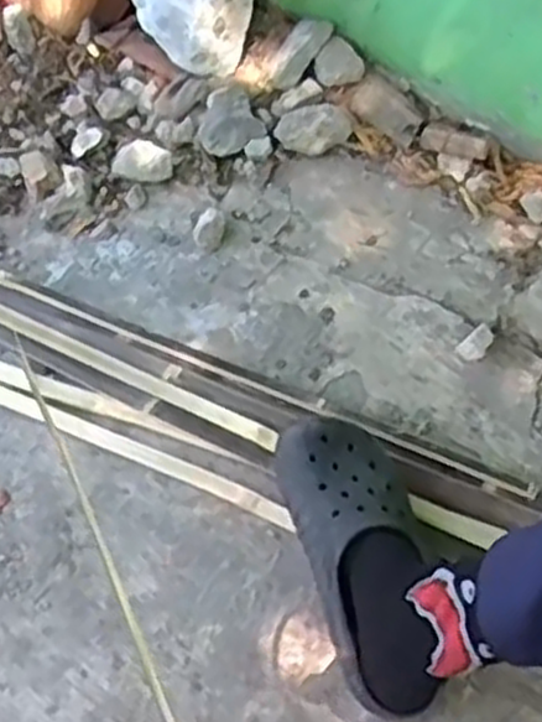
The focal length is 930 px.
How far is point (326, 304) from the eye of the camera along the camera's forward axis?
1.175 m

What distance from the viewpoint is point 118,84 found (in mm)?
1398

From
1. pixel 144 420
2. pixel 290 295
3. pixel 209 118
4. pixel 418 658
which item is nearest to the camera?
pixel 418 658

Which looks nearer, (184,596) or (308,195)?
(184,596)

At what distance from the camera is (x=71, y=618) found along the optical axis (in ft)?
3.086

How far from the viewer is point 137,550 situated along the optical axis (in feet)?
3.223

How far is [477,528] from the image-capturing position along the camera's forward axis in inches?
37.75

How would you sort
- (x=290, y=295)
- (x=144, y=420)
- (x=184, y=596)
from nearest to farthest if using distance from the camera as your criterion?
(x=184, y=596)
(x=144, y=420)
(x=290, y=295)

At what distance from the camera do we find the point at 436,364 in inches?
43.41

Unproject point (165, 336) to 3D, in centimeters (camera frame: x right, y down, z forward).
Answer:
(-13.1, -3.1, 114.5)

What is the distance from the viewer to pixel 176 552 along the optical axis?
98.3cm

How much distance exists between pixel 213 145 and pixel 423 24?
0.339 meters

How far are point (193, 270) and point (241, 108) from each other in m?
0.261

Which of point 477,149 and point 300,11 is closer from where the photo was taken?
point 477,149

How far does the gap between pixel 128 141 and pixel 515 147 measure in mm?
556

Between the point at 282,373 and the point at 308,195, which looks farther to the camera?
the point at 308,195

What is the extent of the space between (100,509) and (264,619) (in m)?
0.213

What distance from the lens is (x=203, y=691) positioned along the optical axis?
0.887 meters

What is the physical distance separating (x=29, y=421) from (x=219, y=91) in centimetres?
57.3

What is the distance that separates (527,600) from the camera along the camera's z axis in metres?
0.715

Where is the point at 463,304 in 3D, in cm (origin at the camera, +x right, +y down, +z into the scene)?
(24.0, -7.2, 117.4)

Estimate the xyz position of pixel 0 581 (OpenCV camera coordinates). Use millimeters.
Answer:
(-281, 228, 967)

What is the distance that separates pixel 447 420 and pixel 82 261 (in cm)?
52.8
